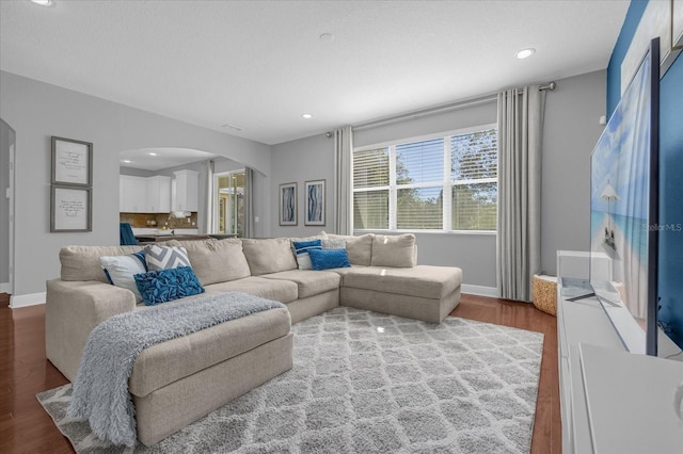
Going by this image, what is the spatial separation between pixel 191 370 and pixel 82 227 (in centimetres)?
368

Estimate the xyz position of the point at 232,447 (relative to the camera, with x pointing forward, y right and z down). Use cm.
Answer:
(137, -48, 96)

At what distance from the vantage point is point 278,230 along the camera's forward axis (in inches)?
260

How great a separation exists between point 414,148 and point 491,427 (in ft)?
13.1

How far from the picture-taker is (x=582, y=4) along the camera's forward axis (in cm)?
238

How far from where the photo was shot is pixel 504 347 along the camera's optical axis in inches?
97.0

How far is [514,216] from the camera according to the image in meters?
3.85

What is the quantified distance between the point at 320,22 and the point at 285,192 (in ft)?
13.3

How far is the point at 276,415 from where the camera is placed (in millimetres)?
1597

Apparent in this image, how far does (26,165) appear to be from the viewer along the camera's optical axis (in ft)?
11.8

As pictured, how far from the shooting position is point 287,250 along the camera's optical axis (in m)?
3.85

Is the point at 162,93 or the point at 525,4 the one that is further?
the point at 162,93

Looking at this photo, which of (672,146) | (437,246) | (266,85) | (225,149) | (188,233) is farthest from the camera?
(188,233)

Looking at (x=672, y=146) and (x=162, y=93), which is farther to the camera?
(x=162, y=93)

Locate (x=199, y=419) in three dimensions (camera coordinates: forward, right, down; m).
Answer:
(1.55, -0.70, 0.95)

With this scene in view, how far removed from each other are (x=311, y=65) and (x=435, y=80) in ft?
4.76

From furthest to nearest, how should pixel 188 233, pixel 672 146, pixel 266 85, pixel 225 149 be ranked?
pixel 188 233 → pixel 225 149 → pixel 266 85 → pixel 672 146

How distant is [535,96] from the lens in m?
3.69

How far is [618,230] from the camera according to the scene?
1453 millimetres

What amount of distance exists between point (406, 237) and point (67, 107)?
4.47 m

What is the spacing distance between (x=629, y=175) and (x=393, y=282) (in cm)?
219

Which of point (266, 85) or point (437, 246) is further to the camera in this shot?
point (437, 246)

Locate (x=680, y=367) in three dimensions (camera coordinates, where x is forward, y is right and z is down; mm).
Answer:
(718, 775, 321)
